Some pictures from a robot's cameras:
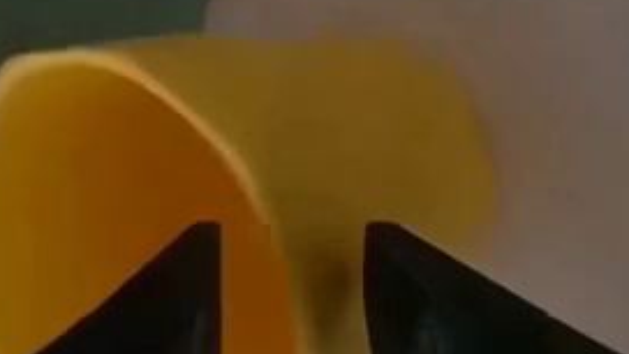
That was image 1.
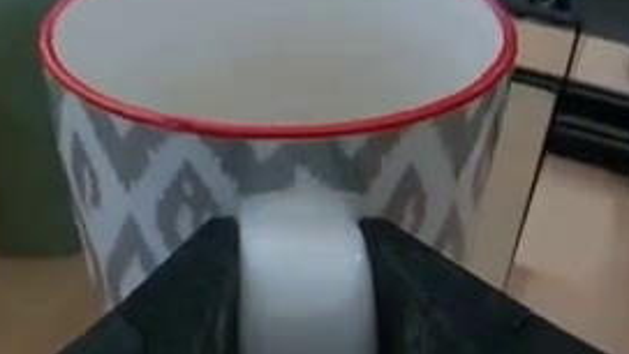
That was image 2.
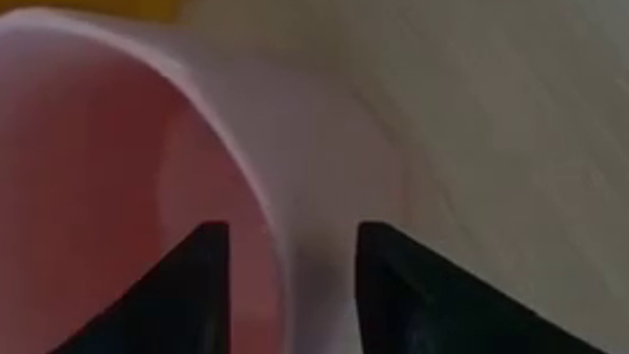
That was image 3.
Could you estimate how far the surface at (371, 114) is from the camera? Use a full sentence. Relative to the camera, the surface at (371, 114) sits at a depth of 0.188 m.
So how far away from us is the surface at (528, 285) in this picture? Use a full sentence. From the viewpoint of this photo, the surface at (528, 285) is 0.185 m away.
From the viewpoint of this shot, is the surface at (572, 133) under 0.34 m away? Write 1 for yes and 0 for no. 1
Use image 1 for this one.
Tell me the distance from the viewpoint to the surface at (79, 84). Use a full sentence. The distance from the camera to the surface at (79, 84) comes out to 0.135 m.
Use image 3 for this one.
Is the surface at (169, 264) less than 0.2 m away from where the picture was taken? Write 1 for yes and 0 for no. 1
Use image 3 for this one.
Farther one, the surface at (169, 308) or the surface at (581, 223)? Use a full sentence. From the camera's viewpoint, the farther of the surface at (169, 308) and the surface at (581, 223) is the surface at (581, 223).
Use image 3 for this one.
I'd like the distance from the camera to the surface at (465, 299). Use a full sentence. From where the picture was taken, the surface at (465, 299) is about 0.081 m away.
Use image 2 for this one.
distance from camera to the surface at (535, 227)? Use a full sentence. The depth at the surface at (535, 227) is 0.476 m.
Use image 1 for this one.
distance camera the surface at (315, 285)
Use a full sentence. Measured from the camera, the surface at (315, 285) is 0.113 m away.
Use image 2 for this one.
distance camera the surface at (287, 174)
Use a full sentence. The depth at the surface at (287, 174) is 0.109 m.
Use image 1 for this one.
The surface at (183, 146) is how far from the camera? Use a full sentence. The camera is separated from the surface at (183, 146) by 0.164 m.
